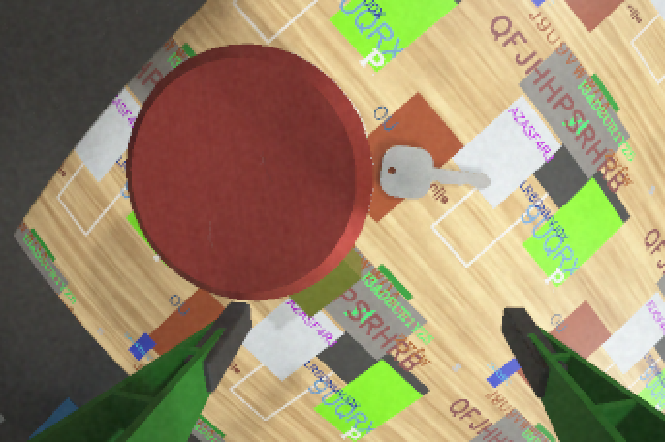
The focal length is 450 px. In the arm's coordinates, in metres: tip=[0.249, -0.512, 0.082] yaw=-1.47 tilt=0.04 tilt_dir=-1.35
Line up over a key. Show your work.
Key: at (419, 173)
Going straight down, the gripper lands at: (370, 224)
Error right in the image ~ 0.025 m
Error up in the image ~ 0.027 m
Image right, in the arm's axes = (cos(yaw), sin(yaw)) = (cos(-1.47), sin(-1.47)) = (0.101, -0.995)
Image up, in the arm's axes = (-sin(yaw), cos(yaw)) = (0.995, 0.101)
Move = error right * image right + error up * image up = 0.025 * (0.101, -0.995) + 0.027 * (0.995, 0.101) = (0.029, -0.022) m
Goal = tip + move = (0.249, -0.512) + (0.029, -0.022) = (0.278, -0.534) m
Distance to move = sqrt(0.029**2 + (-0.022)**2) = 0.036 m
Already lined up (within 0.02 m)? 0.036 >= 0.02, so no
